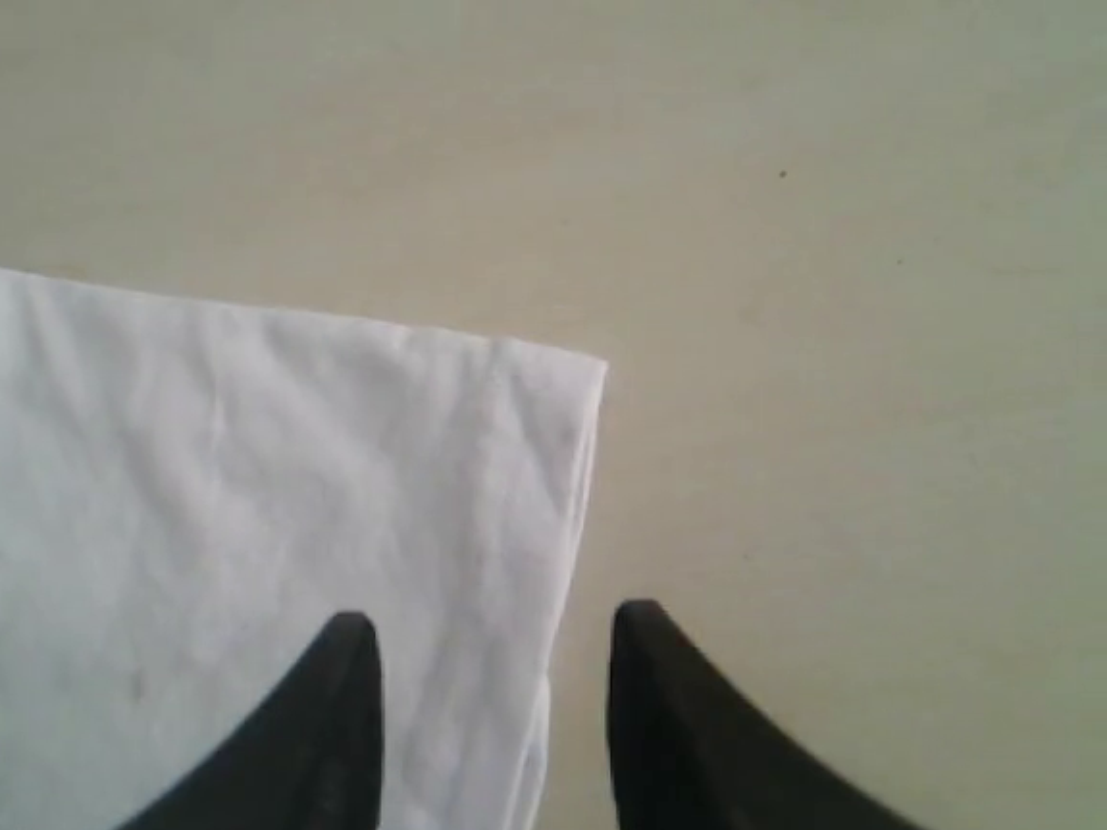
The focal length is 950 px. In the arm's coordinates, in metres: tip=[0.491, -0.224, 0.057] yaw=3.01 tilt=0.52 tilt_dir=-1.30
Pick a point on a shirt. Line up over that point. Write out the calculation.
Shirt: pixel (166, 501)
Where the gripper would land: (556, 633)
Offset right in the image ≈ -0.084 m
Offset up in the image ≈ 0.023 m
Image right, in the arm's axes = (cos(yaw), sin(yaw)) = (cos(3.01), sin(3.01)) = (-0.991, 0.131)
Image up, in the arm's axes = (-sin(yaw), cos(yaw)) = (-0.131, -0.991)
Move = offset right × image right + offset up × image up = -0.084 × (-0.991, 0.131) + 0.023 × (-0.131, -0.991) = (0.080, -0.034) m
Target = tip + move = (0.491, -0.224) + (0.080, -0.034) = (0.571, -0.258) m
Distance to move = √(0.080² + (-0.034)²) = 0.087 m
Lined up already (within 0.02 m)? 0.087 ≥ 0.02, so no
